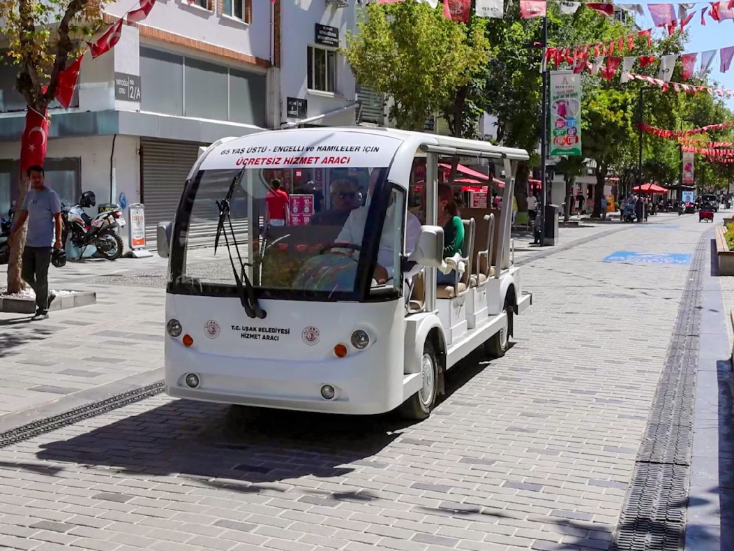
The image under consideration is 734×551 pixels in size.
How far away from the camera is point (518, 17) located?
104 ft

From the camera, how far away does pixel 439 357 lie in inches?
288

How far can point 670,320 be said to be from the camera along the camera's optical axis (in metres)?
12.3

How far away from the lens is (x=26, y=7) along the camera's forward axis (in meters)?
12.0

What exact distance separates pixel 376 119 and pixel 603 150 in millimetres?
14892

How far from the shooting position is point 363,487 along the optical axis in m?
5.51

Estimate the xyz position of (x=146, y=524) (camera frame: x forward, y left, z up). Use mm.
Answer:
(4847, 1139, -1289)

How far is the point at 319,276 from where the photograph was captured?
6.24 metres

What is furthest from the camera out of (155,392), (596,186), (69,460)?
(596,186)

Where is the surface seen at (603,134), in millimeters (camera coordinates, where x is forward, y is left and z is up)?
(43206, -10828, 6445)

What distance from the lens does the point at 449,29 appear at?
90.1ft

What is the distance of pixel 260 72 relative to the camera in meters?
26.8

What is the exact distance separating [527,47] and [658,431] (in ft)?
85.0

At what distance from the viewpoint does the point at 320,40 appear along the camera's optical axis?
29.0 metres

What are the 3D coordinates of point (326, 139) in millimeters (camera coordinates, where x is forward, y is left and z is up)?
(6574, 286, 952)

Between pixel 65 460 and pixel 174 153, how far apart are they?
18.4 metres

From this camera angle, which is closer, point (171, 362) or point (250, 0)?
point (171, 362)

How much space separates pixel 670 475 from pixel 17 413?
15.5 ft

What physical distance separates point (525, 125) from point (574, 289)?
18842 millimetres

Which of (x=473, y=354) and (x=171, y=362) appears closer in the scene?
(x=171, y=362)

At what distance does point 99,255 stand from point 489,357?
13178mm

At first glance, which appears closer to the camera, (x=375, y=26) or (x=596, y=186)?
(x=375, y=26)

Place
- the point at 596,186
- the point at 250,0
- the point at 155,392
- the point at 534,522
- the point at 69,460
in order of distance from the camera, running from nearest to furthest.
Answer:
the point at 534,522 → the point at 69,460 → the point at 155,392 → the point at 250,0 → the point at 596,186
